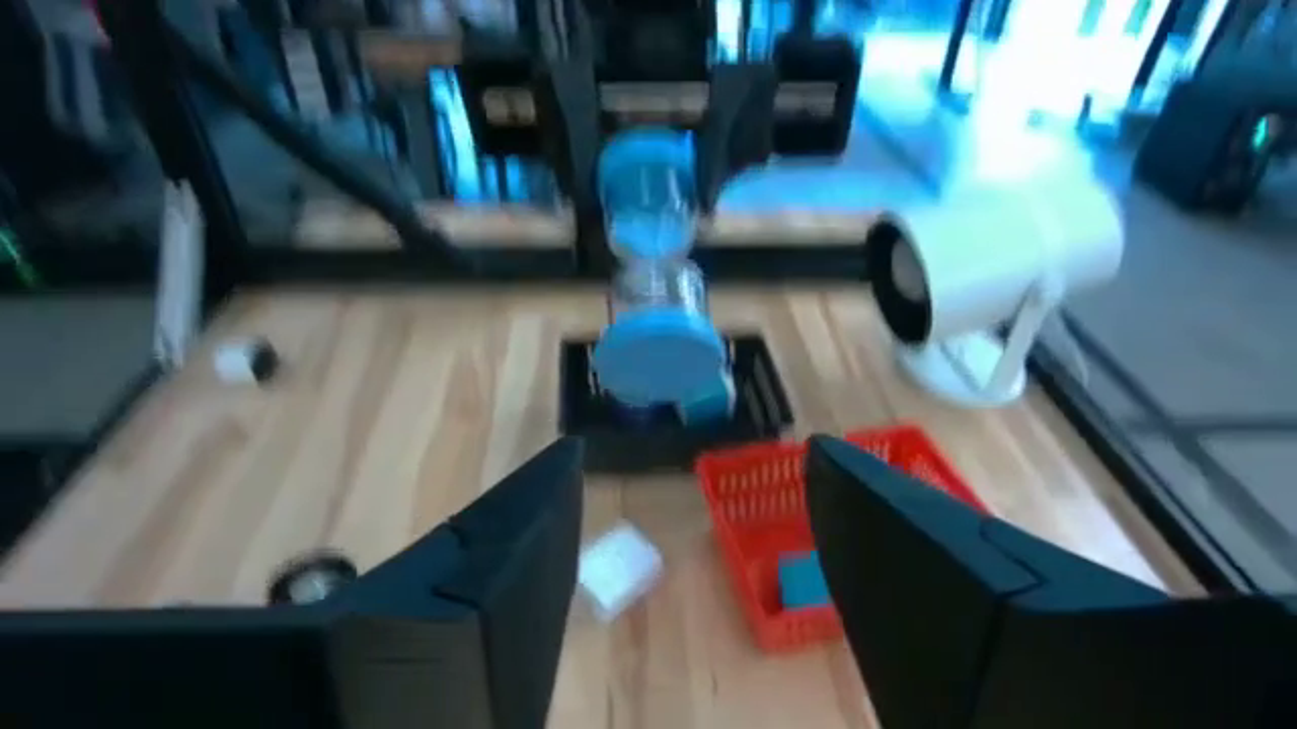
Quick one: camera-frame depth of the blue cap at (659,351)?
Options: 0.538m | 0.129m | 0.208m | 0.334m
0.208m
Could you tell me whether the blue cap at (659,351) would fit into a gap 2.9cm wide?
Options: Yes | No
No
